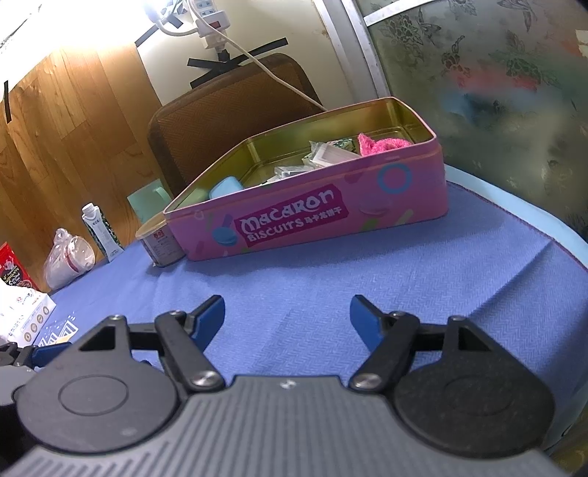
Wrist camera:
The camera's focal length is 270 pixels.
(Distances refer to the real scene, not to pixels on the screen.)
What's the distance between the point at column 375, row 295 and the point at column 446, row 193? approximately 4.3 in
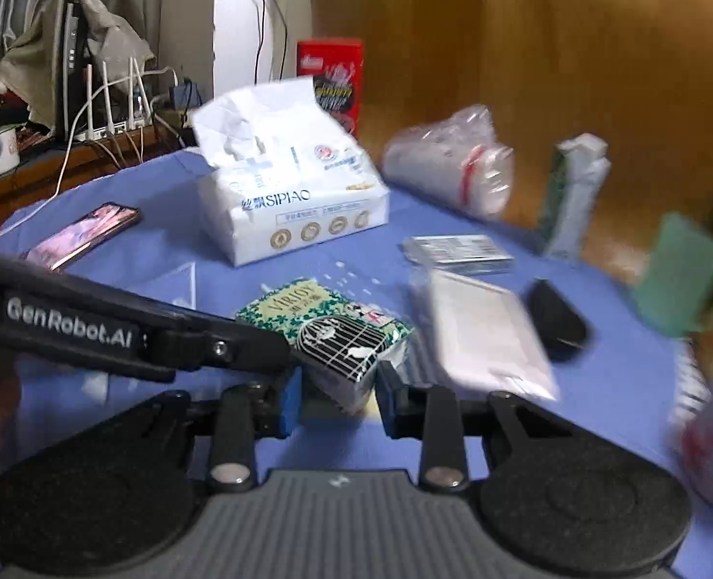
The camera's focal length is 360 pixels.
What's the distance between the point at column 489, row 313 and the point at column 117, row 102? approximately 30.4 in
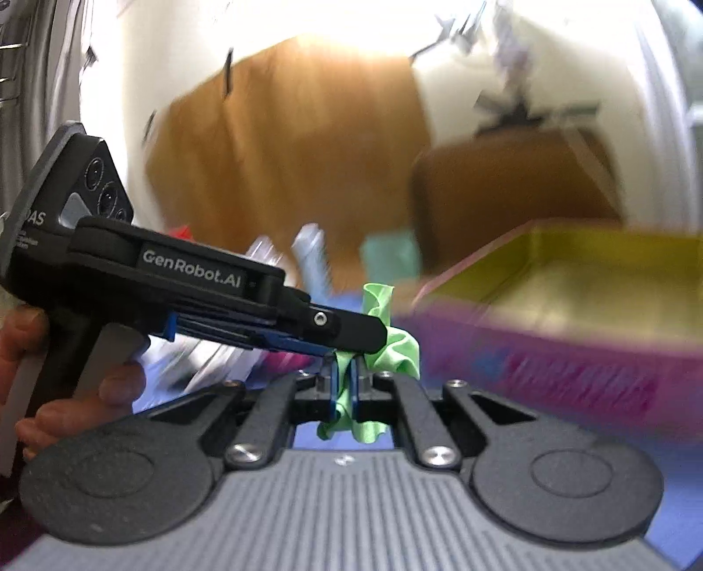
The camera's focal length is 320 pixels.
What's the distance between the point at column 565, row 227 and the point at column 361, row 23? approximately 18.7 in
